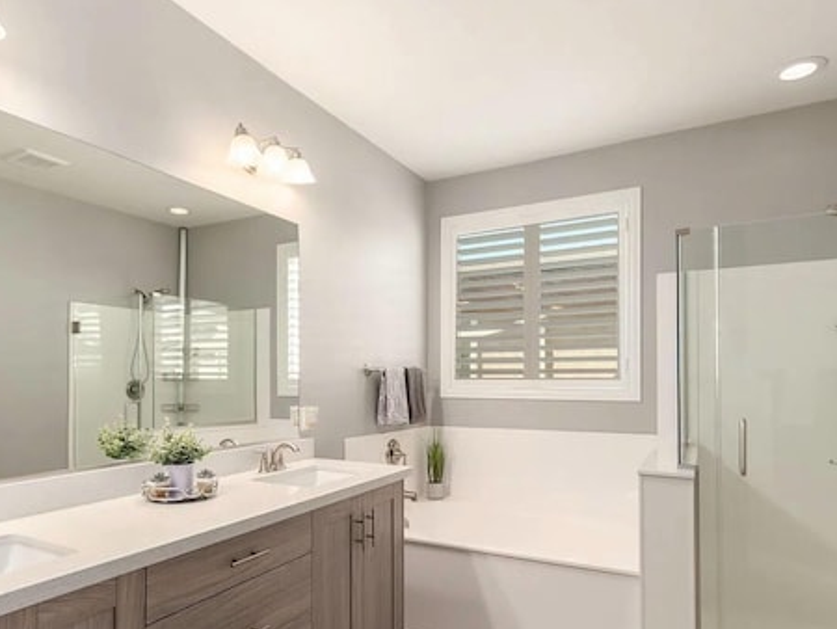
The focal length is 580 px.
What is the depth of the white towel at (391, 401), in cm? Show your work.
Opposite edges: (391, 367), (393, 426)
Real span: about 33.7 cm
Span in the image = sqrt((393 - 391)^2 + (426 - 367)^2) = 59 px
Distance from the camera = focal length * real span / span in the image = 580 * 33.7 / 59 = 331.3 cm
